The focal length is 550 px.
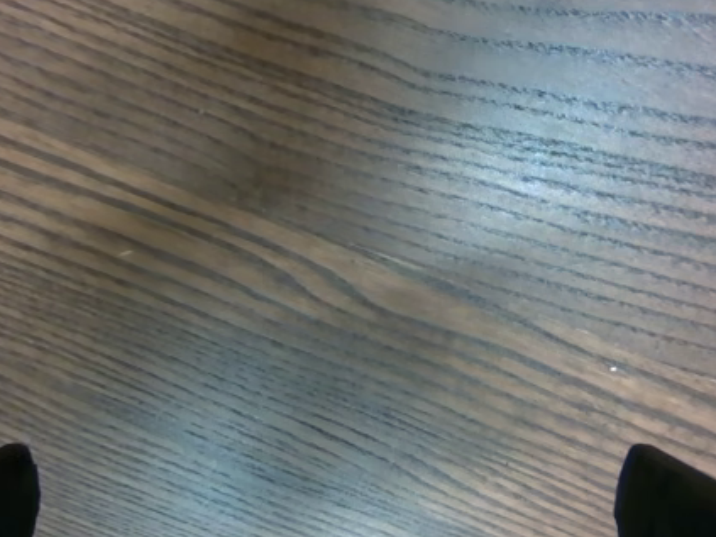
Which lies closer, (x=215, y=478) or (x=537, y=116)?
(x=537, y=116)

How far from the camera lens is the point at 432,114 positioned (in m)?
0.153

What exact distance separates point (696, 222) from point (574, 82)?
52mm

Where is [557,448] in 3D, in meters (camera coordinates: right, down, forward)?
(0.062, 0.056, 0.175)

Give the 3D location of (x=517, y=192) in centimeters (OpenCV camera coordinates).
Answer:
(4.4, -2.1, 15.8)

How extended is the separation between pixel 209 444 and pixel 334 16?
13.6cm

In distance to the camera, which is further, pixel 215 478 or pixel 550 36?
pixel 215 478

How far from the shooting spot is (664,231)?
15.9 cm

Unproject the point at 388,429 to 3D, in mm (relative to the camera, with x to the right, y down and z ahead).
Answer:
(9, 51, 174)

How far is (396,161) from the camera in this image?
0.156m

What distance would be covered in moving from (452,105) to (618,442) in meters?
0.114

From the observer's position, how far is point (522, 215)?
0.159 m

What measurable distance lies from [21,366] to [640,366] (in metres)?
0.195

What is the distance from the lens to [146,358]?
170 mm

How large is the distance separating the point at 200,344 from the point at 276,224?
0.046m

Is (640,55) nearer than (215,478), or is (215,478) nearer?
(640,55)

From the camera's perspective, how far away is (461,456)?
0.577ft

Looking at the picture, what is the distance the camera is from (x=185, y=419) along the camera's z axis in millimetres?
175

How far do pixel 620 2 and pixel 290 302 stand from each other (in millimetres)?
119

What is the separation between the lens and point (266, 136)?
155 millimetres

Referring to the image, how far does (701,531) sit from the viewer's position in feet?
0.228
